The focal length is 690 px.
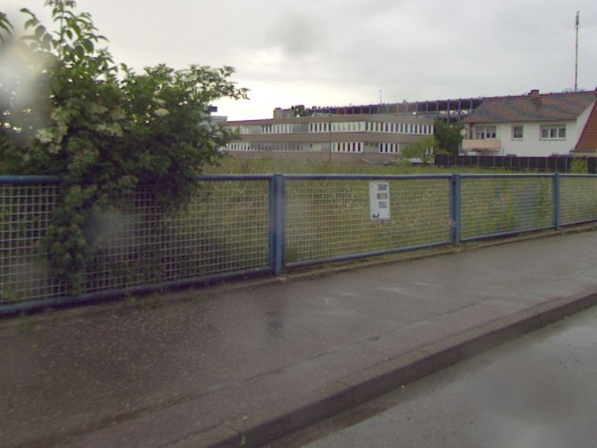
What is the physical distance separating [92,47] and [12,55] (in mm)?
838

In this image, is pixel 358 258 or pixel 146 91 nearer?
pixel 146 91

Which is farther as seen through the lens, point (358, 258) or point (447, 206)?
point (447, 206)

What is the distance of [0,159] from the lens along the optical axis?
5096 millimetres

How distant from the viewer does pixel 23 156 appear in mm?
5272

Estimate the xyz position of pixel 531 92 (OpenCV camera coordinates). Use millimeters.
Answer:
(23765, -13375, 75547)

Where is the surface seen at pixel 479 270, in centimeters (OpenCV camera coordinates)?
(209, 50, 873)

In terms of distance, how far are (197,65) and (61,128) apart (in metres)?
1.85

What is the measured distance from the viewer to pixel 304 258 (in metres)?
8.14

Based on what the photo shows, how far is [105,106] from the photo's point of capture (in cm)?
605

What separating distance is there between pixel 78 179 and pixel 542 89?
74934 mm

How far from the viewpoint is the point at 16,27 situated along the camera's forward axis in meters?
5.13

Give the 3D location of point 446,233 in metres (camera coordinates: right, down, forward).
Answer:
(2.16, 0.12, 11.00)

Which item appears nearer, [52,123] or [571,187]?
[52,123]

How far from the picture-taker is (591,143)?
2637 inches

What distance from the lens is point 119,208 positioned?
17.9 feet

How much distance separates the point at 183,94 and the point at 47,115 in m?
1.30

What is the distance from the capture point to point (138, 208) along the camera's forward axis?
6112 mm

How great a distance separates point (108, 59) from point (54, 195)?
1.38 metres

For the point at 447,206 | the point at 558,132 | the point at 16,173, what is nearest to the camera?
the point at 16,173

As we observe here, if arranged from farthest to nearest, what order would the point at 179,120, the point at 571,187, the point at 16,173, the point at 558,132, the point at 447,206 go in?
1. the point at 558,132
2. the point at 571,187
3. the point at 447,206
4. the point at 179,120
5. the point at 16,173

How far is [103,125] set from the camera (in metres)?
5.41

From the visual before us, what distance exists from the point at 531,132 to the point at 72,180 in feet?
232
